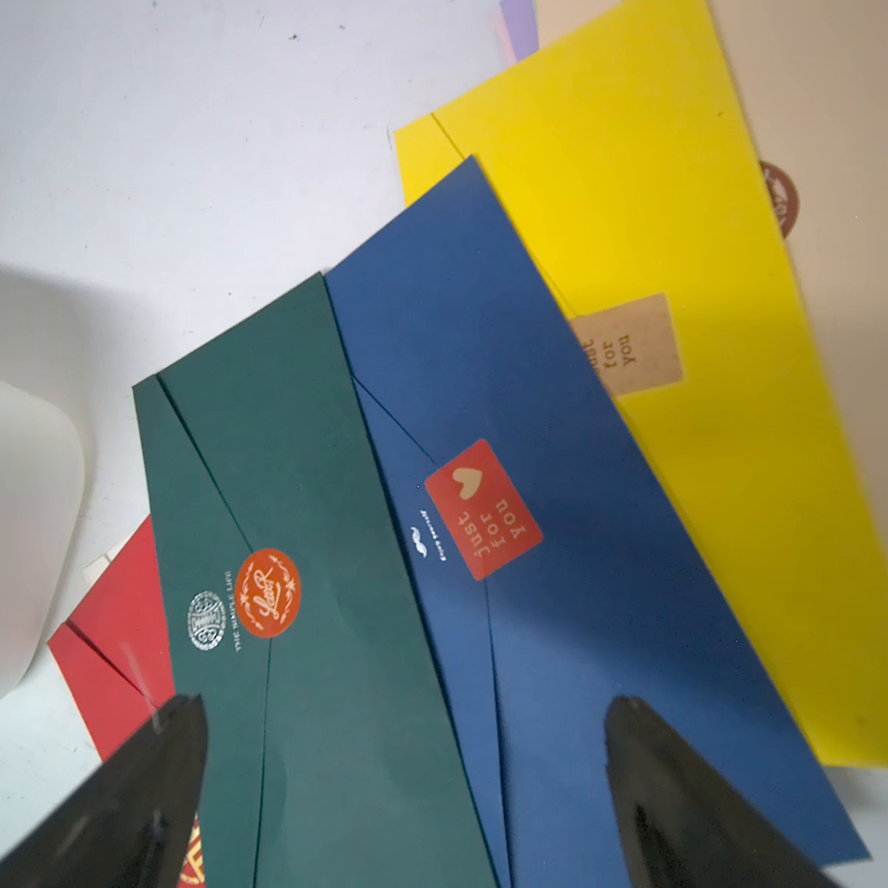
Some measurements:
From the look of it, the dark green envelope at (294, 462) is 7.8 in from the camera.
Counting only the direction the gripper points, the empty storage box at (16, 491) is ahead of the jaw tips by 4.8 in.
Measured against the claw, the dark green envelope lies left.
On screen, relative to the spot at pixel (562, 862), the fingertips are higher.
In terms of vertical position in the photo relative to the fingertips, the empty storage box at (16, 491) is further up.
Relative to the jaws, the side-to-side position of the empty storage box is 6.6 in left.
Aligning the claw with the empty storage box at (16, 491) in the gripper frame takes 6.6 in left and 1.1 in down.
